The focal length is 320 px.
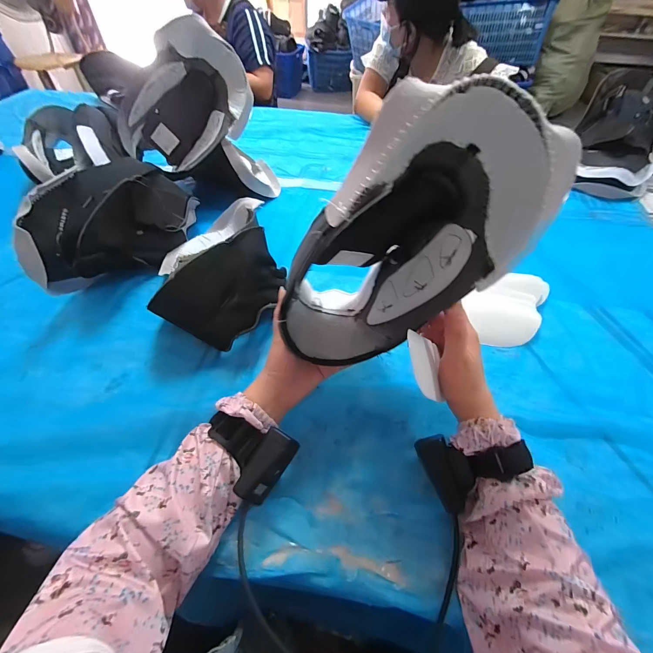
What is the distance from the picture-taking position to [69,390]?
417mm

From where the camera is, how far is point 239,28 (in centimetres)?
123.4

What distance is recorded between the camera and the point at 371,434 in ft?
1.275

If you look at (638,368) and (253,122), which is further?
(253,122)

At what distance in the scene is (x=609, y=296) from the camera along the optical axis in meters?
0.534

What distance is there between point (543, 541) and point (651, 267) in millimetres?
573

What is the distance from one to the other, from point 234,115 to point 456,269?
0.552 metres

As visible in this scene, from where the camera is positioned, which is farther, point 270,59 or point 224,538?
point 270,59

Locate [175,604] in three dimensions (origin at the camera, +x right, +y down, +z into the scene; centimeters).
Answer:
(-13.4, 24.7, 28.3)

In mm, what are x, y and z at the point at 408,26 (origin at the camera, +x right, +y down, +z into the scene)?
(217, -791, 841)

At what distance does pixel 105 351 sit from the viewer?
457 millimetres

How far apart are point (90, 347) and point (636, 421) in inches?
28.78

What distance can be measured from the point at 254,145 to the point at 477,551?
0.964 m

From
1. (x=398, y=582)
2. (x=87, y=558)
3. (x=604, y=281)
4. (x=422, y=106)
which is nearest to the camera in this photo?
(x=422, y=106)

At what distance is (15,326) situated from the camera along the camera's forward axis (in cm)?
48.0

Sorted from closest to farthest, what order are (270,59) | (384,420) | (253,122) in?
(384,420), (253,122), (270,59)

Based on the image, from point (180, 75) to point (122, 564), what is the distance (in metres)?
0.732

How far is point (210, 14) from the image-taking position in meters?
1.288

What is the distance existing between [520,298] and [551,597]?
1.222ft

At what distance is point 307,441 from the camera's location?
1.239 feet

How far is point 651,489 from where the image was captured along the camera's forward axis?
352 mm

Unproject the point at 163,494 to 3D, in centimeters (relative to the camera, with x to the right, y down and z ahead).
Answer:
(-14.8, 15.2, 28.9)

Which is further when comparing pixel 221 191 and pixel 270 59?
pixel 270 59
